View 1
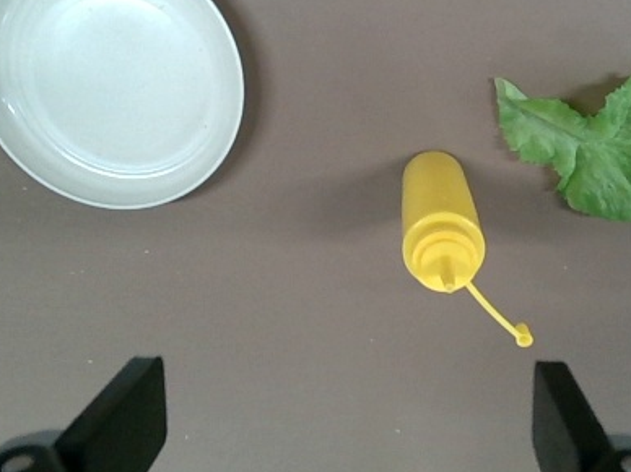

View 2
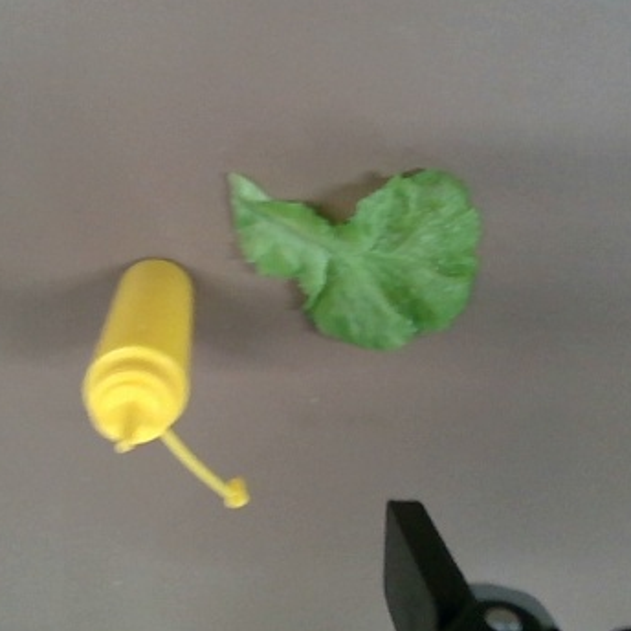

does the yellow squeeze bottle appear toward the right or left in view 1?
right
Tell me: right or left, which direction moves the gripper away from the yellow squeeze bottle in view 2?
right
